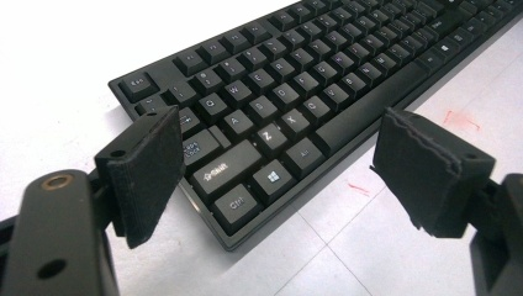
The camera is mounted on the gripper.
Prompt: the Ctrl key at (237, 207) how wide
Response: About 2 cm

